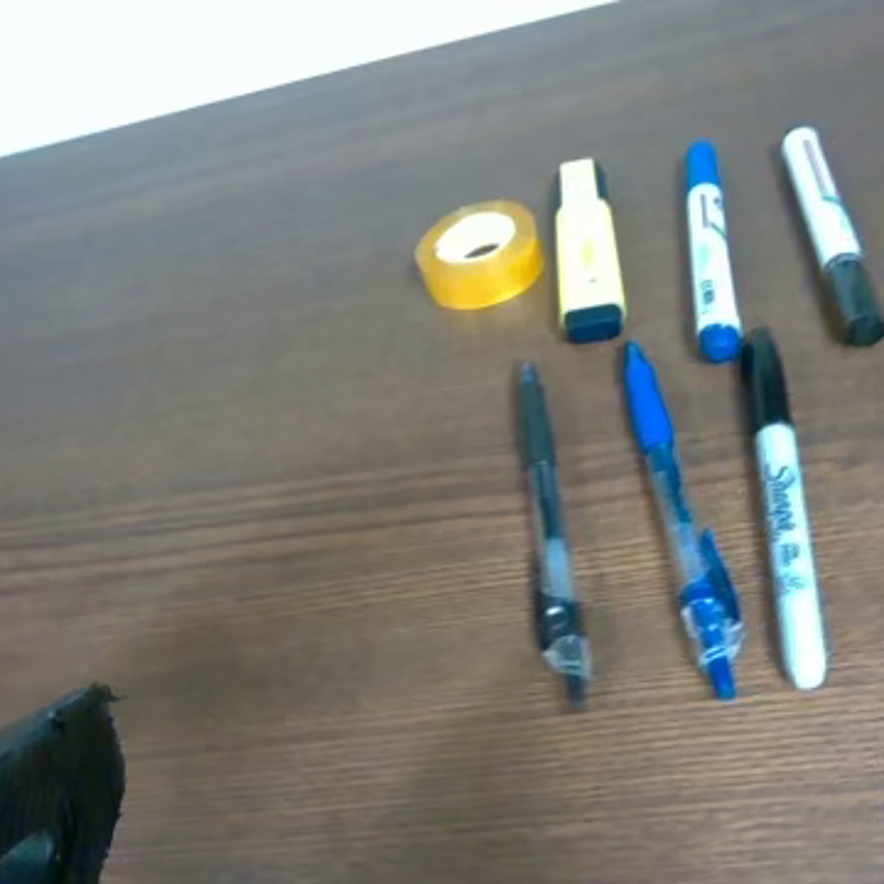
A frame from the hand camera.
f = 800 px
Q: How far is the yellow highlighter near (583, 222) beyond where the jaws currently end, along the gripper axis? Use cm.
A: 29.2 cm.
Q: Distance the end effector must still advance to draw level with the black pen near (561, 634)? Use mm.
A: 116 mm.
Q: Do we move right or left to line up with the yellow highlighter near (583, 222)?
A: Right.
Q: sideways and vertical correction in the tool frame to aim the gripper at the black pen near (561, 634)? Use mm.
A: 13 mm to the right / 77 mm down.
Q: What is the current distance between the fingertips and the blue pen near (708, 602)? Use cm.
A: 14.6 cm.
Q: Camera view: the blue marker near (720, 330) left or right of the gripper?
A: Right.
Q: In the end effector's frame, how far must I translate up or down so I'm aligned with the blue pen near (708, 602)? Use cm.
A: 6.6 cm down.
